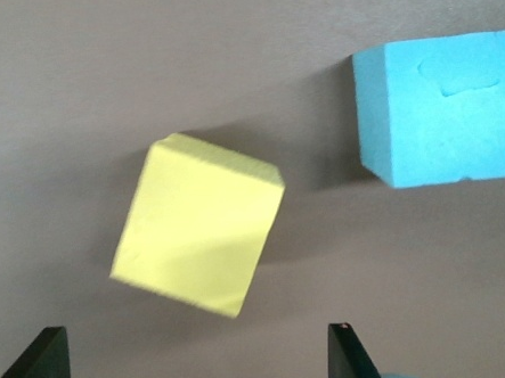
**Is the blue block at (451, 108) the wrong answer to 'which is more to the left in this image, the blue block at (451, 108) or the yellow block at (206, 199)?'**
Yes

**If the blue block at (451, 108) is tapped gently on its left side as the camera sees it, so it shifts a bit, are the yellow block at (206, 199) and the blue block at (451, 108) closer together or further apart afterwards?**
Further apart

